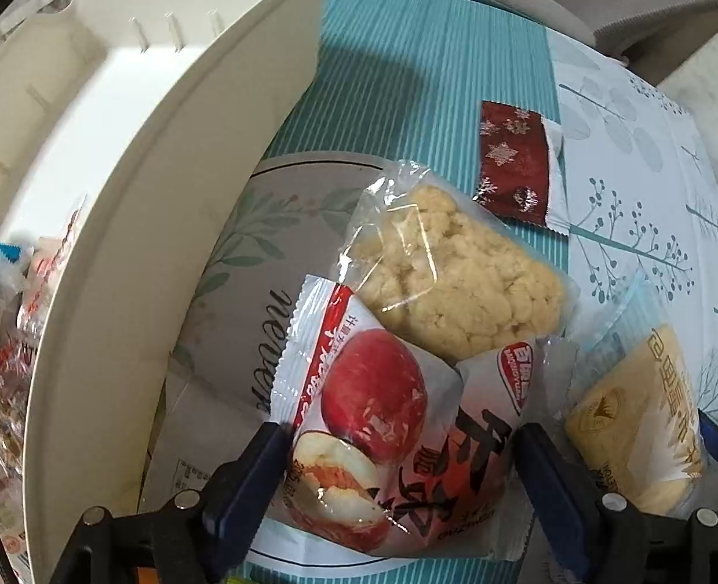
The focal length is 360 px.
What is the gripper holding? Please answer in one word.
Packet
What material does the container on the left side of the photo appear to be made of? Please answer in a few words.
Rigid plastic
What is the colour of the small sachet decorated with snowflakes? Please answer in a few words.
Dark red with white
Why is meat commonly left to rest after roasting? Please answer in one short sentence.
Resting helps the meat retain its juices when it is carved.
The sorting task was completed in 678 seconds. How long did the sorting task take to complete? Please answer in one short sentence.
The sorting task took 678 seconds to complete.
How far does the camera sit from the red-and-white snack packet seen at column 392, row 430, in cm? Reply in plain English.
Estimated at 9.2 centimetres.
